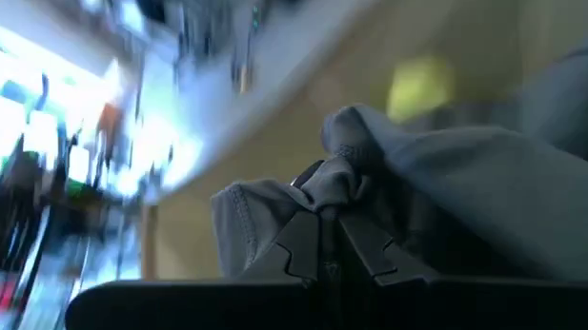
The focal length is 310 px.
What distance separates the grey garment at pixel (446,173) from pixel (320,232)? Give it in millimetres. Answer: 48 mm
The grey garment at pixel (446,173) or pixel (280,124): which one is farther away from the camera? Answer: Pixel (280,124)
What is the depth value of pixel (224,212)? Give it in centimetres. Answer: 12.1 cm
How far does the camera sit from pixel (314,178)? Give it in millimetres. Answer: 109 mm
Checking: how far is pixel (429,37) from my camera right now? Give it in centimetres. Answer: 17.9 cm
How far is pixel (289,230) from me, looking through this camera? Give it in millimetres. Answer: 81 mm
